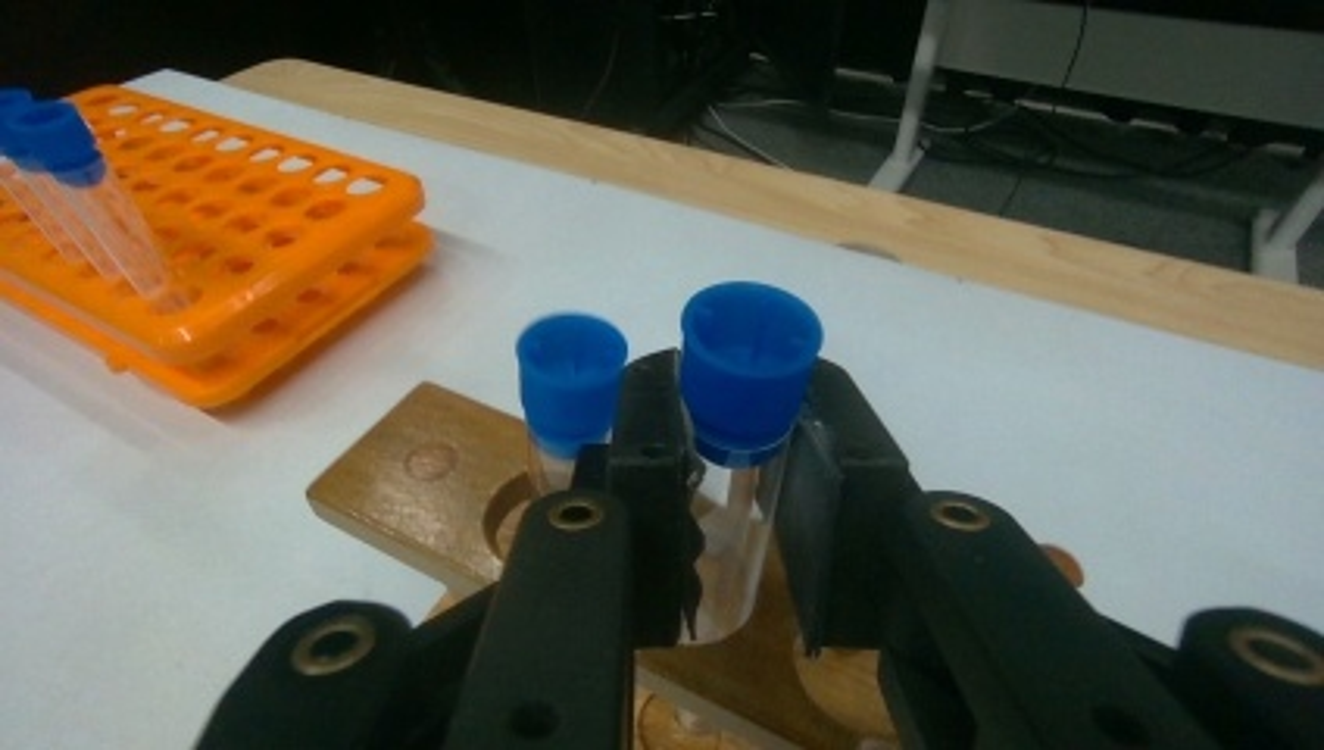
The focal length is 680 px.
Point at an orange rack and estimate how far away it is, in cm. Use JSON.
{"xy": [291, 239], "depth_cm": 27.2}
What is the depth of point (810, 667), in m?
0.096
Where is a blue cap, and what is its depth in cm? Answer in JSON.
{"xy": [573, 345], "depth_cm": 8.7}
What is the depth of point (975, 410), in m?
0.253
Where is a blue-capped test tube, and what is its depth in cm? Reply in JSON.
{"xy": [48, 126], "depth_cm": 18.3}
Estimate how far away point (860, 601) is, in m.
0.078
